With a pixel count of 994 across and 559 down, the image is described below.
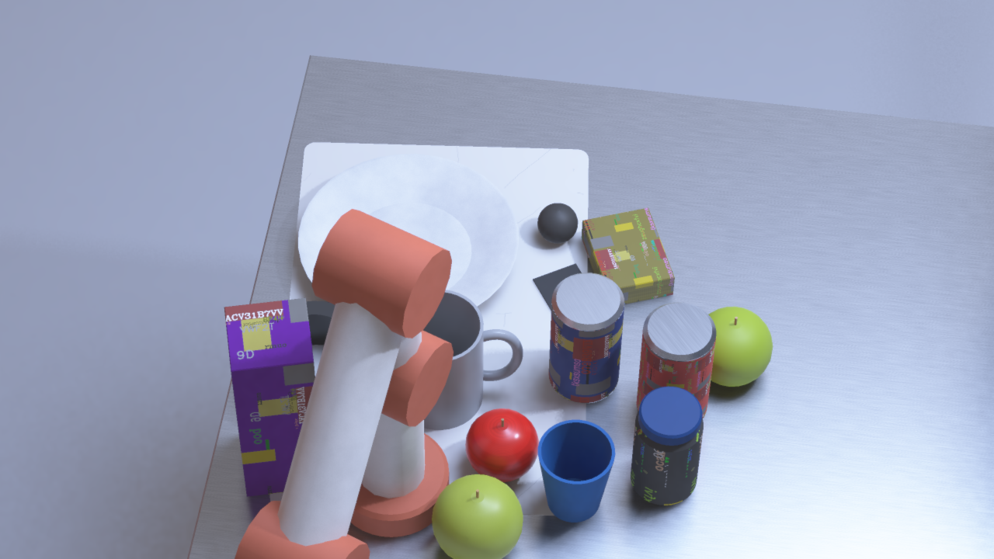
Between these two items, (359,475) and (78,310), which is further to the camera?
(78,310)

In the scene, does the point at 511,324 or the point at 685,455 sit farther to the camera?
the point at 511,324

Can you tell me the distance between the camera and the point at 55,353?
3224 millimetres

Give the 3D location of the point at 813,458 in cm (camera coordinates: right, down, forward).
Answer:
(29.2, 16.5, 235.5)

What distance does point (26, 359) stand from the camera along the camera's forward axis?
10.559 ft

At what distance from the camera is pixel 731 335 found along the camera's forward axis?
7.731ft

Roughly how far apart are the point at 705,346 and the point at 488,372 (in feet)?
0.71

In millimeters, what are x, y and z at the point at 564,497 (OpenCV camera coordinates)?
(60, 193, 2268)

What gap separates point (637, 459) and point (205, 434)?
0.99m

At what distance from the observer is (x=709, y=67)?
11.587 feet

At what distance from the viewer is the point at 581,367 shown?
234.1 cm

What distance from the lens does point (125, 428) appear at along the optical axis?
10.352 feet

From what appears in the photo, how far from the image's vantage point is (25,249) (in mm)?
3326

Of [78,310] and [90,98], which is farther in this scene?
[90,98]

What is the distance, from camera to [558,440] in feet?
7.52

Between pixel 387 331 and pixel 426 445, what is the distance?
0.933 feet

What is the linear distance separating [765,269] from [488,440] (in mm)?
367
